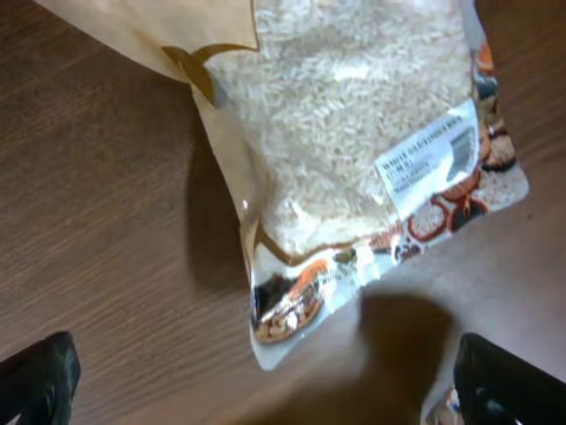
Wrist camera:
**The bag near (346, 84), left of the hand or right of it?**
right

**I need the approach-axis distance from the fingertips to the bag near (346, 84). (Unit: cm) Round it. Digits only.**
7

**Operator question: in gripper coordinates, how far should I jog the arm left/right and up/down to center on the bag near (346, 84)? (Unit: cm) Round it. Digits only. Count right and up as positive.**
(3, 6)

